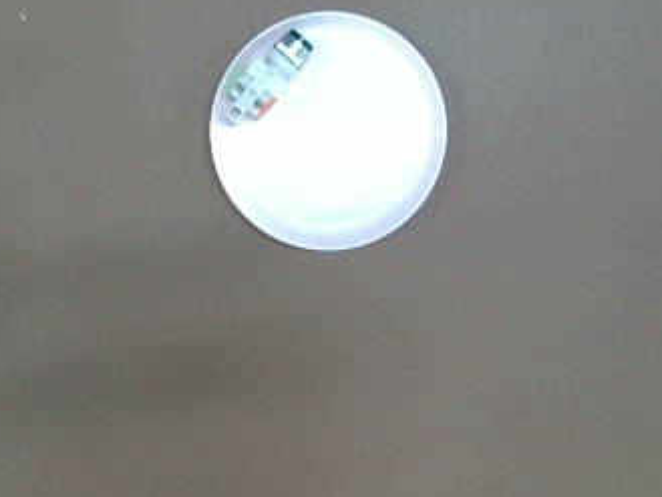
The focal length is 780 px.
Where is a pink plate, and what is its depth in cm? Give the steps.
Pixel: (351, 170)
Edge pixels: (328, 13), (328, 250)
Span in pixels = 250 - 13 = 237 px
Real span: about 18.4 cm
Distance = focal length * real span / span in pixels = 780 * 18.4 / 237 = 60.6 cm
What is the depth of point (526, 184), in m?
0.63
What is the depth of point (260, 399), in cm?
65.9
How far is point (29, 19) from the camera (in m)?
0.61
